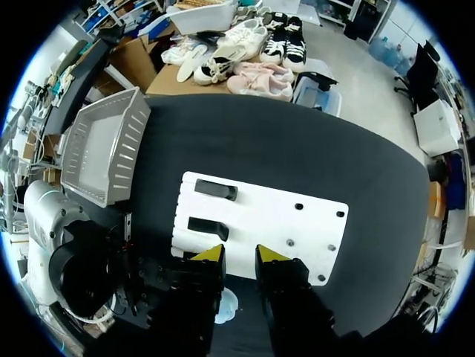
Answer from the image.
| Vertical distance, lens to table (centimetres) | 25.8 |
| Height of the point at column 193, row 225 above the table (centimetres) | 3.4 |
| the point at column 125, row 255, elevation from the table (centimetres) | 16.3 |
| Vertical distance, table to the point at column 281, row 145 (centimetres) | 0.0 |
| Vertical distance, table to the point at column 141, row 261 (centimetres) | 15.5 |
